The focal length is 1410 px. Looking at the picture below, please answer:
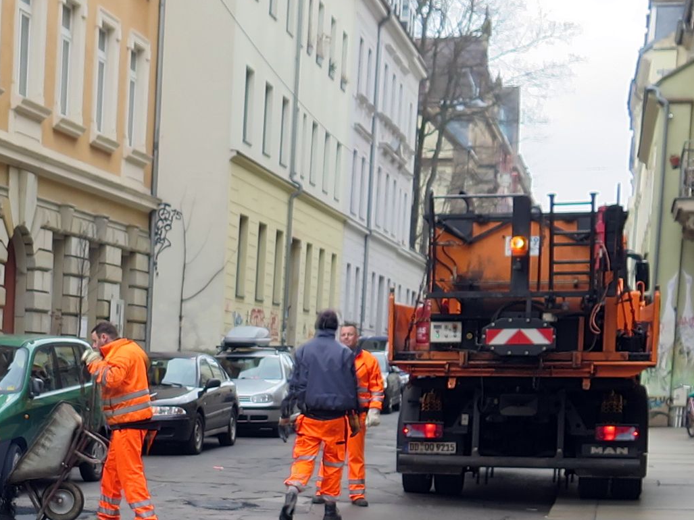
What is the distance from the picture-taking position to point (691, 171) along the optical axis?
94.4ft

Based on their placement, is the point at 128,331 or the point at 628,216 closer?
the point at 628,216

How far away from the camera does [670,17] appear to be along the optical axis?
61.1 m

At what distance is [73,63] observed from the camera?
80.9 feet

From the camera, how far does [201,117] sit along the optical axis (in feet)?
103

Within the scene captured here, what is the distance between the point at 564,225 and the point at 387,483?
3.77m

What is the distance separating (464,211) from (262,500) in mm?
4029

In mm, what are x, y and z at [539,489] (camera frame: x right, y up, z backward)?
(2186, -2603, -15976)

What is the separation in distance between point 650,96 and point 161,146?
1175 cm

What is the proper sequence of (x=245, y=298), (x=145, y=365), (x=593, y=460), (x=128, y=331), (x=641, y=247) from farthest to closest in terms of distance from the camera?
(x=641, y=247)
(x=245, y=298)
(x=128, y=331)
(x=593, y=460)
(x=145, y=365)

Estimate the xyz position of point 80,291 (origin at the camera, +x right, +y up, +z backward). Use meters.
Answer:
(-4.77, -0.56, -25.21)

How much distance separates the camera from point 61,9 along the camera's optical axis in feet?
78.7

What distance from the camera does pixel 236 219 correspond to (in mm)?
32107

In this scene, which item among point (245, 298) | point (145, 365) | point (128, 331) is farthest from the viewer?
point (245, 298)

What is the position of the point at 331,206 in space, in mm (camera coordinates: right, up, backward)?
(-475, 1624, -43020)

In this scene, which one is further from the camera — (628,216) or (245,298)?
(245,298)

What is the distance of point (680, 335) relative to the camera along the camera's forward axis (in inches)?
1228

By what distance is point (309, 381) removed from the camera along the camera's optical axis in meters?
12.1

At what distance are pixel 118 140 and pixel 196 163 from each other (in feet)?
15.4

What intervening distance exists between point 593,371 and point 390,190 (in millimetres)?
42784

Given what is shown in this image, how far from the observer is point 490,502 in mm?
14434

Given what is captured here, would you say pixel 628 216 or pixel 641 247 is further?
pixel 641 247

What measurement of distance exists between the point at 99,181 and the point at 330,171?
18771mm
